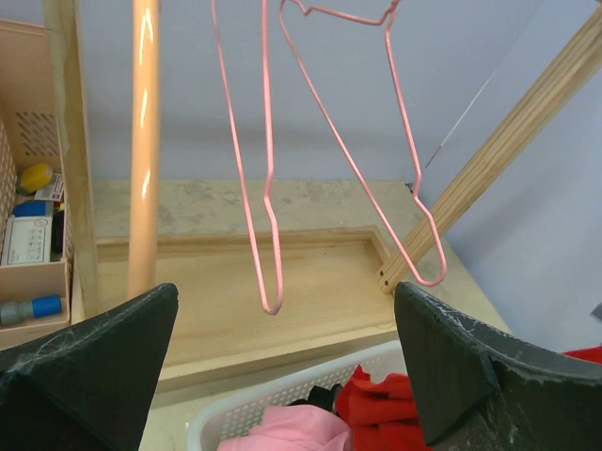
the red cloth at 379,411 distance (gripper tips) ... 30.6cm
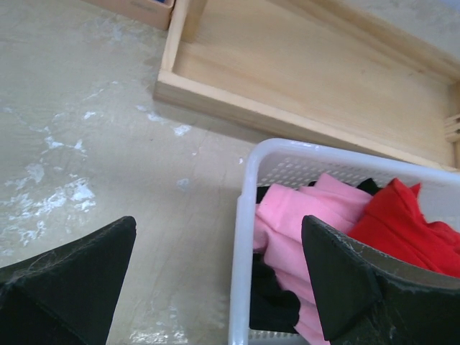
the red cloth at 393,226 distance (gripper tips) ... 15.9cm
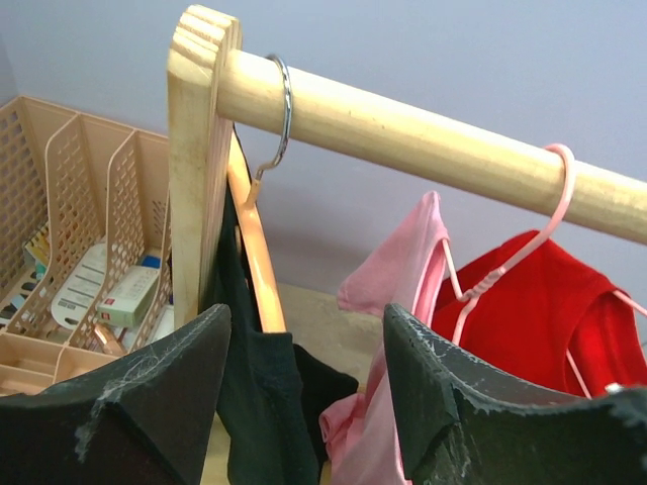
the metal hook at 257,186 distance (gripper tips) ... 9.0cm
